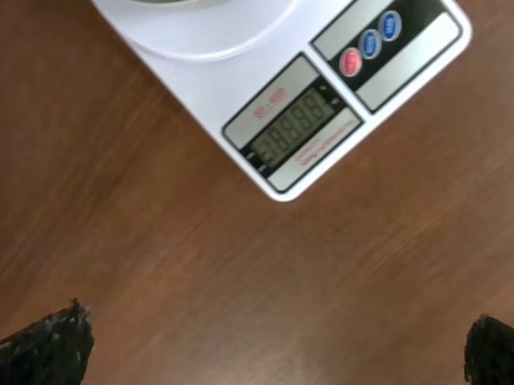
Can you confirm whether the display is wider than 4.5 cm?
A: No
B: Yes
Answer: A
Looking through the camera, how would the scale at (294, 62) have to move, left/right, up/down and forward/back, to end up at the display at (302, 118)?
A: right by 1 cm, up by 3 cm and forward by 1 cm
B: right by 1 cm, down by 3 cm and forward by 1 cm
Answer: B
